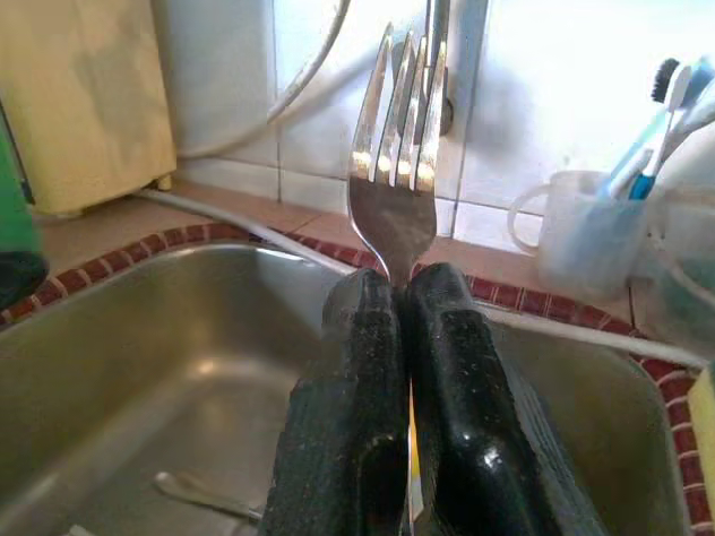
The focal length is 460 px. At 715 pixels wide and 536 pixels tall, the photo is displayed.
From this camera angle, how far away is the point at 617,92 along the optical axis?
1.031 feet

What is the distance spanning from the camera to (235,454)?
38.8 cm

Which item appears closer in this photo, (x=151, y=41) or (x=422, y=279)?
(x=422, y=279)

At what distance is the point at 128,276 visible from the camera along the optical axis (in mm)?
358

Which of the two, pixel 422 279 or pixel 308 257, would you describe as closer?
pixel 422 279

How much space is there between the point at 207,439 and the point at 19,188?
0.808ft

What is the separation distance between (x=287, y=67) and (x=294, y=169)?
0.093 meters

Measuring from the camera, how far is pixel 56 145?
34.7cm

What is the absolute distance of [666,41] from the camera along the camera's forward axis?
0.958 feet

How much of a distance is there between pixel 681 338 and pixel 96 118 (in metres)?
0.449

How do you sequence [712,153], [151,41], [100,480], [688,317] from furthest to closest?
1. [151,41]
2. [100,480]
3. [712,153]
4. [688,317]

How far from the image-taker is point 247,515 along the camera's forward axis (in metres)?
0.332

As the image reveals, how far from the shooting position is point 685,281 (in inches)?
9.87

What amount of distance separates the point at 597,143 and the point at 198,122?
37.5cm

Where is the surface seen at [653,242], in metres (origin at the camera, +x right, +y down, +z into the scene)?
(0.181, -0.016, 0.278)

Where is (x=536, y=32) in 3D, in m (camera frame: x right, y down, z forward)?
(0.127, -0.168, 0.321)

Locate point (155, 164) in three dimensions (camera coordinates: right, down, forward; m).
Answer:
(-0.200, -0.103, 0.448)

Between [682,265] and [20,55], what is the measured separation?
1.463 ft

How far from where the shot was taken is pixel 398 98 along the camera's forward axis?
0.126 m

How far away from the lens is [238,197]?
18.60 inches

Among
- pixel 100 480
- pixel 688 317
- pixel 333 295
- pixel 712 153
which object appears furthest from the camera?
pixel 100 480

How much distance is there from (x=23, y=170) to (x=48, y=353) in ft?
0.445

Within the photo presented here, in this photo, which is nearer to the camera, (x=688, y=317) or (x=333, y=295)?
(x=333, y=295)
